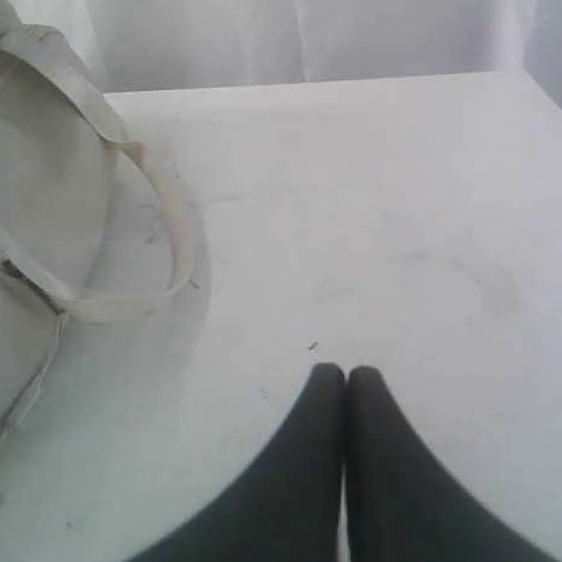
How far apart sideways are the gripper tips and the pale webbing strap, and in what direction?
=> left 5.6 in
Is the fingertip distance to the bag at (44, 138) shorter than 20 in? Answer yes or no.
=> yes
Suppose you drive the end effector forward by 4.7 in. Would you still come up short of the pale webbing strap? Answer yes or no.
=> yes
